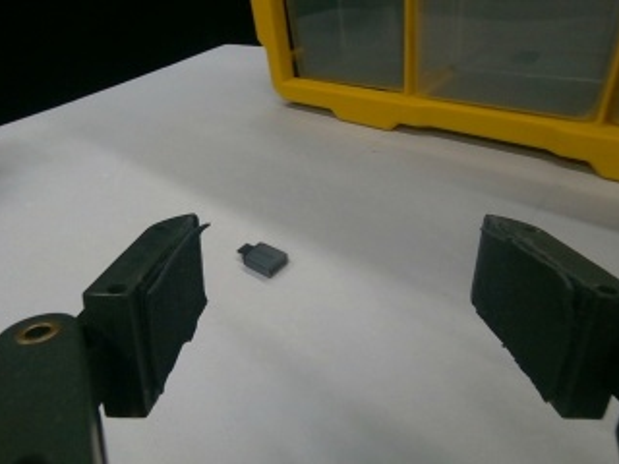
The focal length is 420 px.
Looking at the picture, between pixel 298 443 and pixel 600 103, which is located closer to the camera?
pixel 298 443

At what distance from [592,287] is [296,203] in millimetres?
193

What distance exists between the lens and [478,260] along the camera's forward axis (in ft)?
0.345

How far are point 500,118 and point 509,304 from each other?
0.667ft

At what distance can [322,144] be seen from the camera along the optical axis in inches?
12.47

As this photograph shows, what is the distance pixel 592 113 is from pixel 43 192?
1.185ft

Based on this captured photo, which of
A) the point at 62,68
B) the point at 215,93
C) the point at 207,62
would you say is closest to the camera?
the point at 215,93

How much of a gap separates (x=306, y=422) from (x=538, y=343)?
0.289 feet

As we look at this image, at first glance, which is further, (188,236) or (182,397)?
(182,397)

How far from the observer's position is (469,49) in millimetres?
261

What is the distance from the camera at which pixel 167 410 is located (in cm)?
15.3

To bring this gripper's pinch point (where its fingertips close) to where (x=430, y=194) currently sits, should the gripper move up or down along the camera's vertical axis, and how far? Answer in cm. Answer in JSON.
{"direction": "up", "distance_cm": 2.8}

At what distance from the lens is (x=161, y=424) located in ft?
0.488

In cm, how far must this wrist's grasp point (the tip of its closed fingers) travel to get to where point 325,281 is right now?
8.7

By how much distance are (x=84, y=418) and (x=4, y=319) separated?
0.642 feet

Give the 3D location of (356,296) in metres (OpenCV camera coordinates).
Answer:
(0.021, 0.029, 0.188)

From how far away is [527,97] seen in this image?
9.89 inches

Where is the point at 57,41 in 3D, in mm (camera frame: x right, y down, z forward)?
(-368, -278, 603)

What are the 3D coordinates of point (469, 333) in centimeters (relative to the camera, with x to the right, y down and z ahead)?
(6.3, 4.0, 16.5)

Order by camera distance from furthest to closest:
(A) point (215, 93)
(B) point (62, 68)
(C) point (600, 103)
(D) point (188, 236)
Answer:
(B) point (62, 68), (A) point (215, 93), (C) point (600, 103), (D) point (188, 236)

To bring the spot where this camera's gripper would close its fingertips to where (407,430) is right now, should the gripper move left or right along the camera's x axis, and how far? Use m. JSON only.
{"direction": "right", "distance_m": 0.024}

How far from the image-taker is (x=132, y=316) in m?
0.067

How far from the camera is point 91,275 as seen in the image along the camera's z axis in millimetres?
222

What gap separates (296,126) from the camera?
349 millimetres

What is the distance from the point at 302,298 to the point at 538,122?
175mm

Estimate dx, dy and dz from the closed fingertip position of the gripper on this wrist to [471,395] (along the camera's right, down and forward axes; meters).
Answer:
(0.048, 0.050, 0.033)

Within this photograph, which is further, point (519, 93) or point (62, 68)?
point (62, 68)
